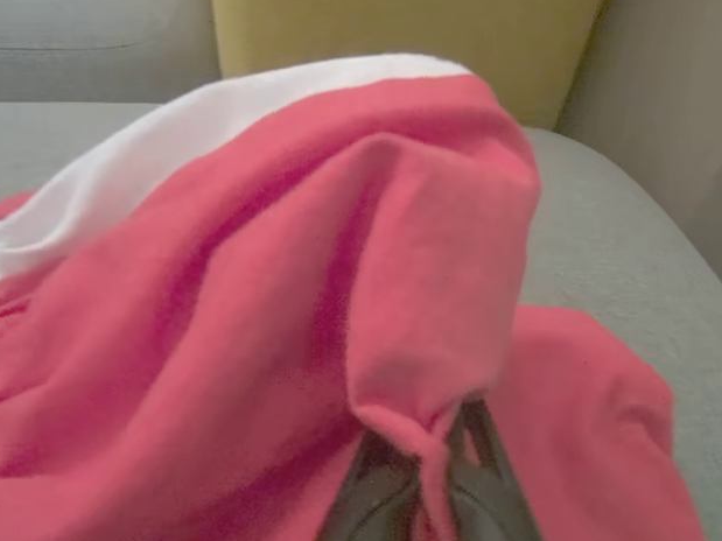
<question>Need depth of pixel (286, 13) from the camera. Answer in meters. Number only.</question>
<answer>0.448</answer>
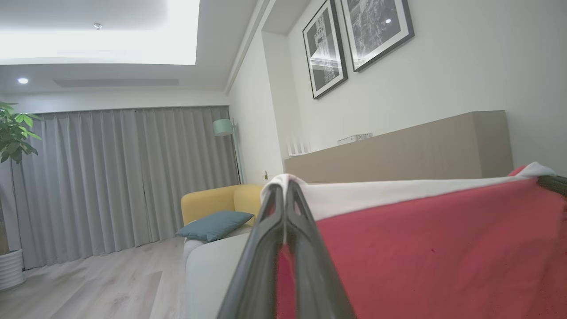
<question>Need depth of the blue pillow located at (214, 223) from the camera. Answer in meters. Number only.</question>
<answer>1.720</answer>
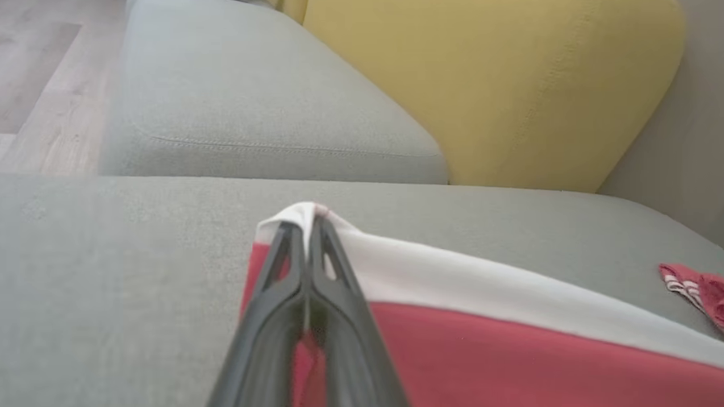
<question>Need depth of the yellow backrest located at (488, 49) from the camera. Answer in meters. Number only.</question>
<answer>0.711</answer>
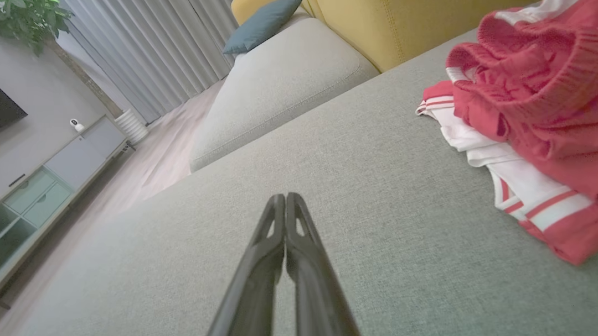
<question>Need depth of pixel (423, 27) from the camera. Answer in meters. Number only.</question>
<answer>0.528</answer>
